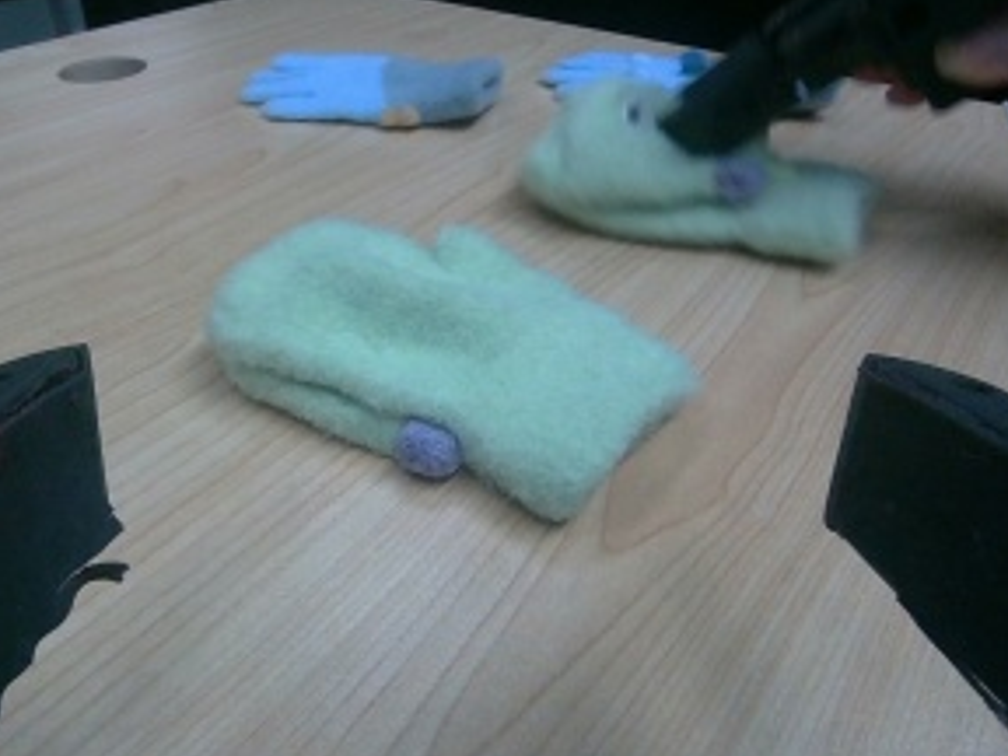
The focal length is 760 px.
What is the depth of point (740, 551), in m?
0.159
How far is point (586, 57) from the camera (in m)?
0.414
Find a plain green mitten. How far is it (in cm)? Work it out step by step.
Position in the image: (610, 173)
Endpoints: (548, 133), (857, 236)
Size in pixels = √((857 - 548)² + (236 - 133)²) = 326 px
Actual size ≈ 10.6 cm
Distance = focal length × actual size / size in pixels = 760 × 10.6 / 326 = 24.7 cm
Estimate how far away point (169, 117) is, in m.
0.373
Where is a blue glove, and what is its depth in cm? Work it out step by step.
Position in the image: (397, 92)
Endpoints: (247, 82), (495, 97)
Size in pixels = √((495 - 247)² + (97 - 82)²) = 248 px
Actual size ≈ 12.9 cm
Distance = focal length × actual size / size in pixels = 760 × 12.9 / 248 = 39.5 cm
